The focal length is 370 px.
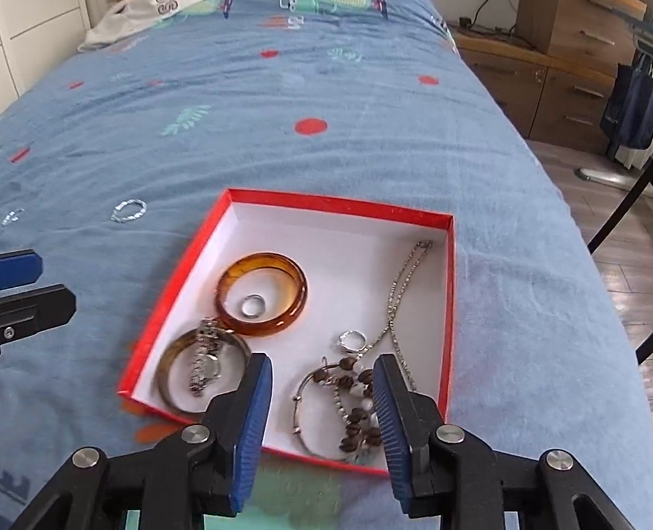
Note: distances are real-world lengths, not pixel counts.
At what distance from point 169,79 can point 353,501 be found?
77.2cm

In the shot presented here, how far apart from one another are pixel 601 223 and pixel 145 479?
1490 millimetres

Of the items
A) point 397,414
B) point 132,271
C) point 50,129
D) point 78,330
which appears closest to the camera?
point 397,414

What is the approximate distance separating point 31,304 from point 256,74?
644 mm

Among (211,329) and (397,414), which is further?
(211,329)

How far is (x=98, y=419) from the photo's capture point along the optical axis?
0.219 m

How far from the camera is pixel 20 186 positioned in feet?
1.376

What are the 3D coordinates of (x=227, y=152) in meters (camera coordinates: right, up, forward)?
(-0.124, 0.141, 0.437)

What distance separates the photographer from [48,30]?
3.800 ft

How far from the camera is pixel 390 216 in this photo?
0.306m

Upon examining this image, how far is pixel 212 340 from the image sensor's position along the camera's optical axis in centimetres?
26.3

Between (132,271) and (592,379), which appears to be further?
(132,271)

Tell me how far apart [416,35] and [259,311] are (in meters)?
0.985

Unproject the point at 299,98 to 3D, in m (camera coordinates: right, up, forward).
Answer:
(-0.043, 0.268, 0.551)

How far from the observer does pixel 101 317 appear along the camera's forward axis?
0.276 metres

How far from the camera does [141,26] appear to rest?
3.499 feet

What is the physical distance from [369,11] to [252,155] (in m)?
0.954

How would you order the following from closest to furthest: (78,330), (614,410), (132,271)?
(614,410) → (78,330) → (132,271)

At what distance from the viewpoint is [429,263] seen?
303 mm

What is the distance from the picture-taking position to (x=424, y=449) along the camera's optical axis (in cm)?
7.2

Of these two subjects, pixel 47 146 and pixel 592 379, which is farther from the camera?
pixel 47 146

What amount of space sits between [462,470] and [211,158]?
1.444ft

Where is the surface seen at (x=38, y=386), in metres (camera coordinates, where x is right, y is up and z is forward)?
(-0.243, -0.102, 0.230)
